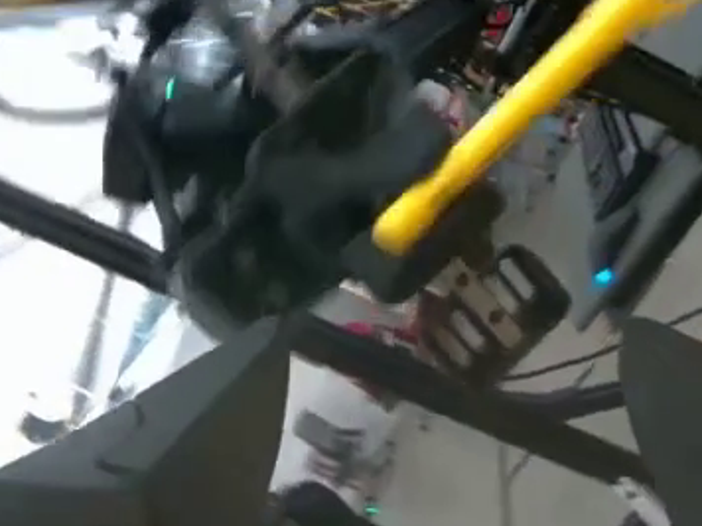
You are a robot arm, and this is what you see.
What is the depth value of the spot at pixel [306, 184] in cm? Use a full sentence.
The spot at pixel [306, 184] lies at roughly 21.5 centimetres from the camera.
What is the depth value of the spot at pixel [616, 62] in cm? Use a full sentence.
The spot at pixel [616, 62] lies at roughly 49.6 centimetres from the camera.
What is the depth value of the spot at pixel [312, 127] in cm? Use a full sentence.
The spot at pixel [312, 127] lies at roughly 20.9 centimetres from the camera.
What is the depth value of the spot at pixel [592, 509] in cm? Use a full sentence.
The spot at pixel [592, 509] lies at roughly 254.4 centimetres from the camera.
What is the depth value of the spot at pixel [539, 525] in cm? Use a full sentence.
The spot at pixel [539, 525] lies at roughly 293.7 centimetres from the camera.
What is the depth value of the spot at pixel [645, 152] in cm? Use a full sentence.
The spot at pixel [645, 152] lies at roughly 98.6 centimetres from the camera.
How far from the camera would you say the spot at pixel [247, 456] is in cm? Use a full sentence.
The estimated depth of the spot at pixel [247, 456] from the camera is 8.6 centimetres.
